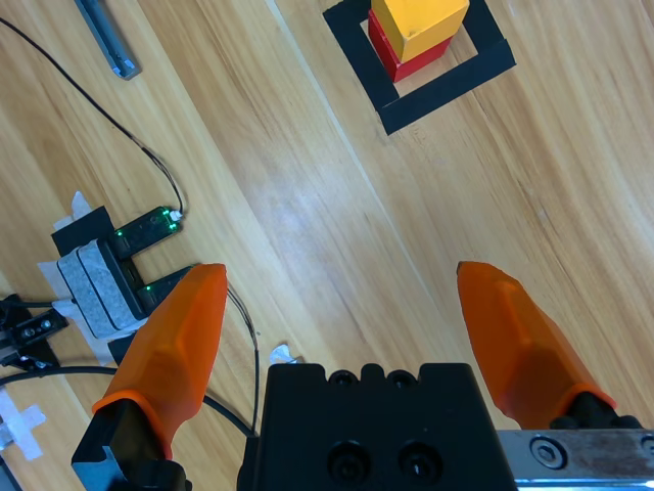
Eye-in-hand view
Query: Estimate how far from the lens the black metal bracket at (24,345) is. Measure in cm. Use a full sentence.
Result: Looking through the camera, the black metal bracket at (24,345) is about 33 centimetres away.
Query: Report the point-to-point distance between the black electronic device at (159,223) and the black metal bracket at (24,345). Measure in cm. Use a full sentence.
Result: As the crow flies, the black electronic device at (159,223) to the black metal bracket at (24,345) is 16 centimetres.
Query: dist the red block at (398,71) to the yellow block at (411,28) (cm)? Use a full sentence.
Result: distance from the red block at (398,71) to the yellow block at (411,28) is roughly 5 centimetres
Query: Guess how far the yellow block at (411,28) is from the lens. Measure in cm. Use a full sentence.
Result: The depth of the yellow block at (411,28) is 21 centimetres.
